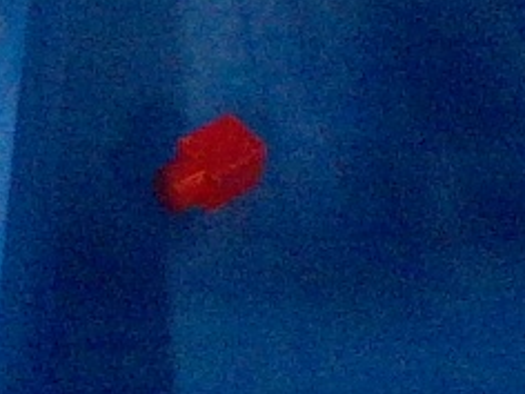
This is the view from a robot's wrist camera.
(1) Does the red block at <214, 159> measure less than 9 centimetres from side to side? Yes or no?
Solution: yes
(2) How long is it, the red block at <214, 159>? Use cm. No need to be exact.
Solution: 6 centimetres
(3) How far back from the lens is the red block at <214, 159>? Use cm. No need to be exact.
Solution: 47 centimetres
